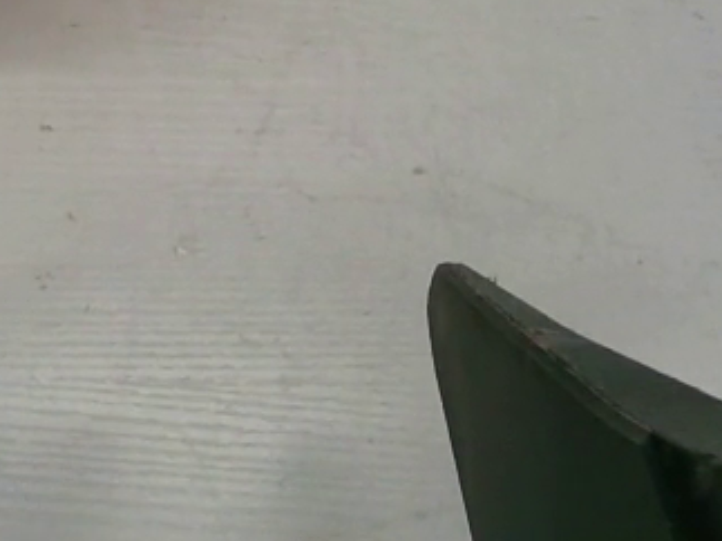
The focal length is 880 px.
<question>How far does the camera sit from the surface at x=568, y=155? Answer in a sentence.</question>
<answer>It's 10.7 inches away.</answer>
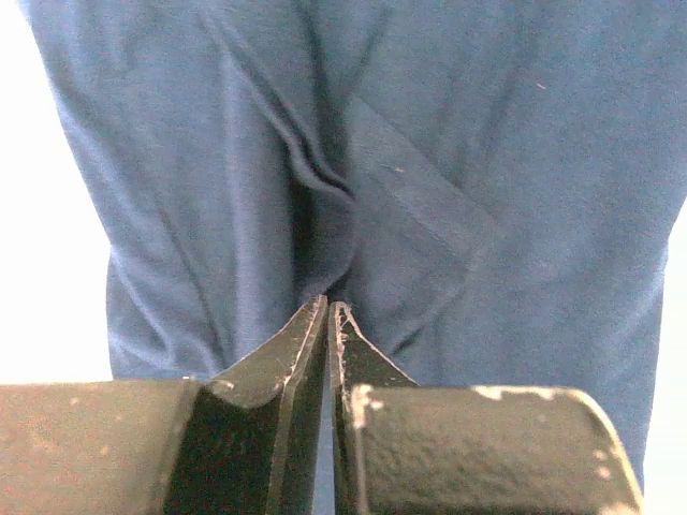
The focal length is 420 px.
<question>How far does the camera sit from the surface at x=408, y=311? Answer in a sentence.</question>
<answer>It's 6.9 inches away.</answer>
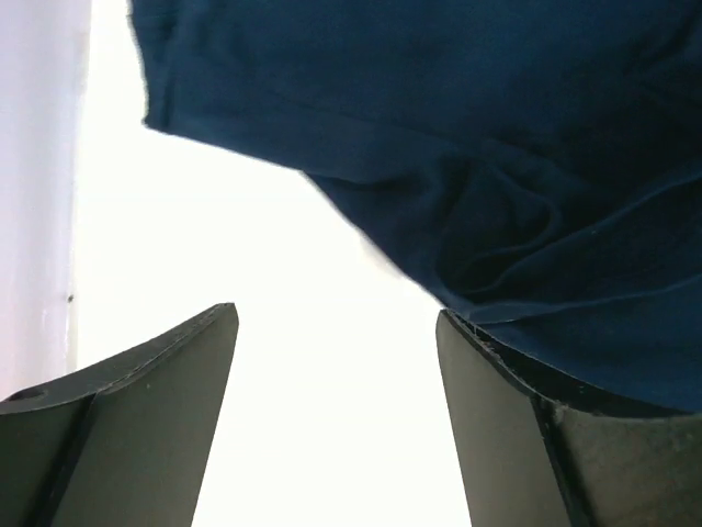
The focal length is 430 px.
<question>How far does the camera sit from the surface at x=383, y=504? Answer in a sentence.</question>
<answer>It's 10.8 inches away.</answer>
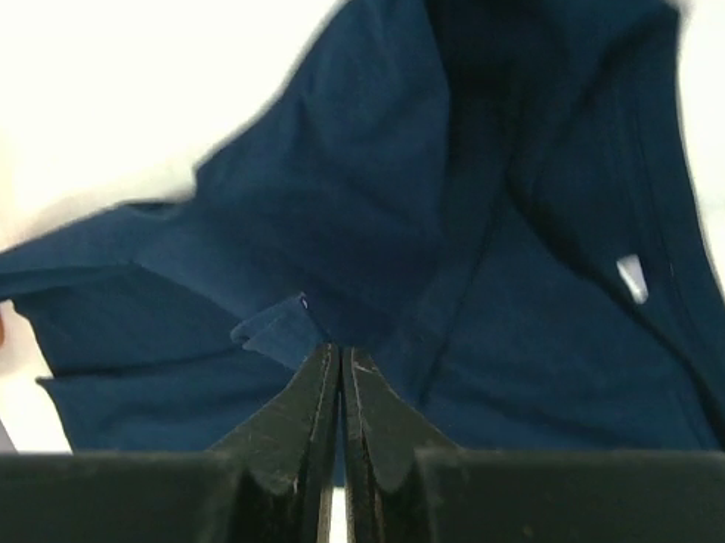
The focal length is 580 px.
<question>How far does the camera sit from the surface at x=87, y=52? Answer in a sentence.</question>
<answer>It's 16.1 inches away.</answer>
